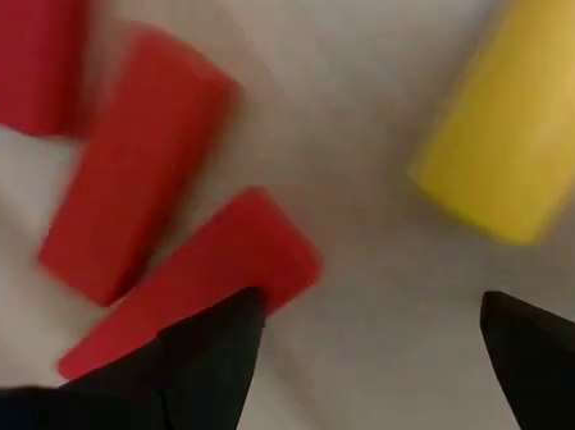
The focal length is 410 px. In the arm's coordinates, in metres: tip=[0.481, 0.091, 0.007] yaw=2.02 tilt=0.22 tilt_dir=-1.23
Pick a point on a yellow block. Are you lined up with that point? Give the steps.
Yellow block: pixel (553, 104)
Spot straight below the gripper: (381, 287)
Gap right in the picture: about 0.031 m
Gap up in the picture: about 0.051 m
Picture right, in the arm's axes = (cos(yaw), sin(yaw)) = (cos(2.02), sin(2.02)) = (-0.434, 0.901)
Picture up, in the arm's axes = (-sin(yaw), cos(yaw)) = (-0.901, -0.434)
Move = gap right * picture right + gap up * picture up = 0.031 * (-0.434, 0.901) + 0.051 * (-0.901, -0.434) = (-0.059, 0.006) m
New position = tip + move = (0.481, 0.091) + (-0.059, 0.006) = (0.422, 0.097) m
Distance to move = sqrt((-0.059)^2 + 0.006^2) = 0.059 m
Lined up (within 0.02 m)? 0.059 >= 0.02, so no
